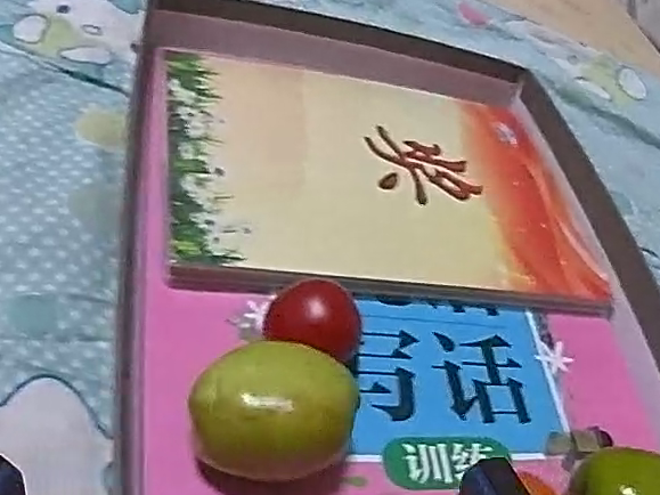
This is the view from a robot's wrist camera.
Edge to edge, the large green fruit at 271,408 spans 5 cm.
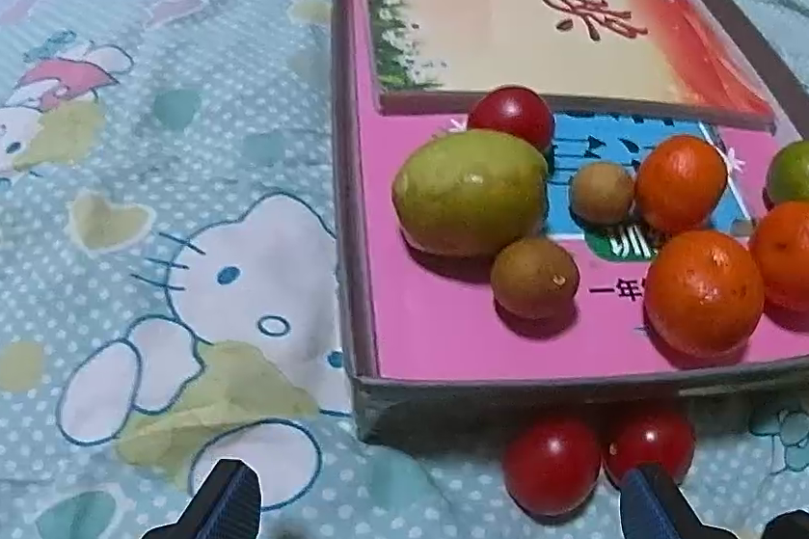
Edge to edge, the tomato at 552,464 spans 3 cm.
